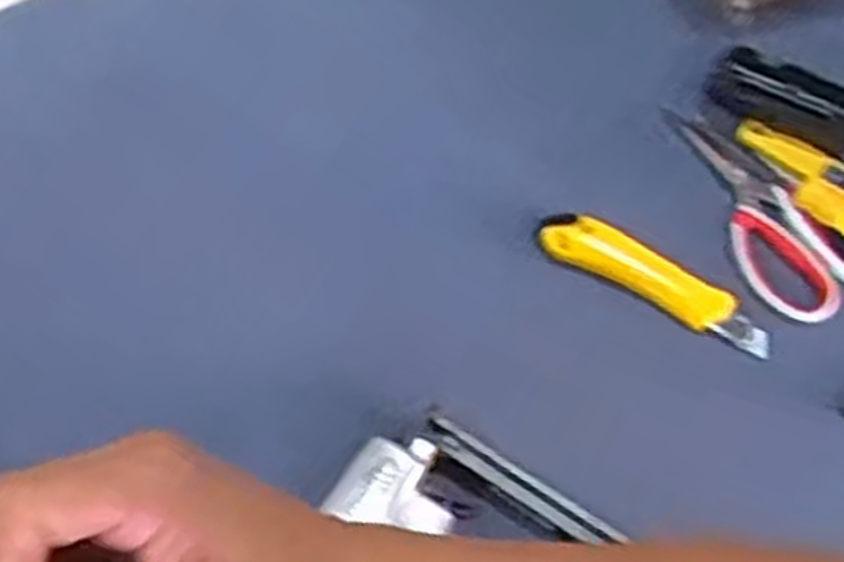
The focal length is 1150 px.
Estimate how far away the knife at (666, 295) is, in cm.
78.9
